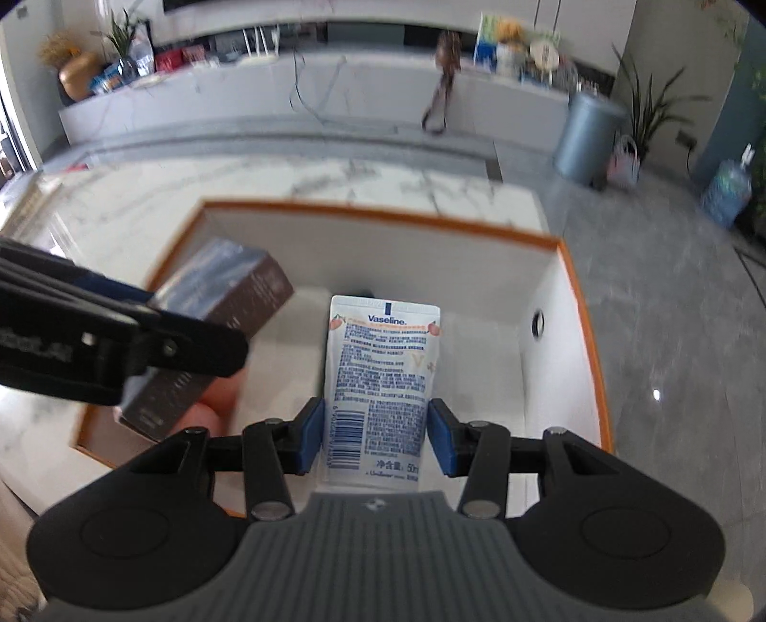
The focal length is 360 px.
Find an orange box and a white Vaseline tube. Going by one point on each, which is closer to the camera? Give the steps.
Orange box: at (383, 213), depth: about 25.2 cm
White Vaseline tube: at (381, 378), depth: about 14.1 cm
Compare the depths: 14.1 < 25.2
Answer: white Vaseline tube
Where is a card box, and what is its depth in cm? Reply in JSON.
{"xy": [216, 306], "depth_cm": 12.4}
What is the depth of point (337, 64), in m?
1.286
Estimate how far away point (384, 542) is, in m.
0.046
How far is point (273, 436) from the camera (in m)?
0.093
